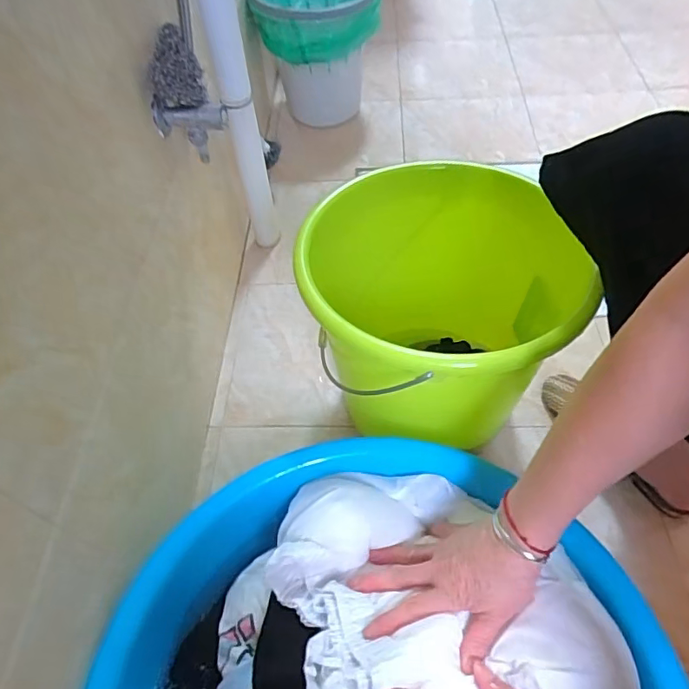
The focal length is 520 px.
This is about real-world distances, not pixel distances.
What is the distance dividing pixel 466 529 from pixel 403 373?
155mm

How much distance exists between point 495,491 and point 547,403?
0.280 m

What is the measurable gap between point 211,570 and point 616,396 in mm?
426

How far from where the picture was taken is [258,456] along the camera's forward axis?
741 millimetres

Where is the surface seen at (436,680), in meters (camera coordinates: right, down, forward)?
(0.074, 0.269, 0.414)

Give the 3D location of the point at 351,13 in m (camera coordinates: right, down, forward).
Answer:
(0.012, -0.618, 0.966)

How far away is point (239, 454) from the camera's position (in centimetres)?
74.3

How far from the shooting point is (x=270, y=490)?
0.555 meters

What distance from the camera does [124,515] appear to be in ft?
1.707

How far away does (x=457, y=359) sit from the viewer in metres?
0.466

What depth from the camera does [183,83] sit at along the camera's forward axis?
0.581 meters

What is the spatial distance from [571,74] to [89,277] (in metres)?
1.314

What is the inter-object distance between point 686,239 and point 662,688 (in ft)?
1.246

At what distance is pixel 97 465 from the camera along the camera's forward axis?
475mm

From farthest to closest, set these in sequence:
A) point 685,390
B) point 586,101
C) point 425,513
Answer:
point 586,101, point 425,513, point 685,390

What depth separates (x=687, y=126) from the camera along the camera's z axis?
0.410 metres

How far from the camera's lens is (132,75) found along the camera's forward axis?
0.551 meters

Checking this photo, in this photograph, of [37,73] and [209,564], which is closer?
[37,73]

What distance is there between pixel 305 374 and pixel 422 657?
466mm

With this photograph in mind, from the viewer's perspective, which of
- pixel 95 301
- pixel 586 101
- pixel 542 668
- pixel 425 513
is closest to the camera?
pixel 542 668

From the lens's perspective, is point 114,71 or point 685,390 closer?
point 685,390

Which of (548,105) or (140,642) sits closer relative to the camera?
(140,642)

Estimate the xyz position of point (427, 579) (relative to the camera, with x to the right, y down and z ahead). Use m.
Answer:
(0.076, 0.216, 0.476)
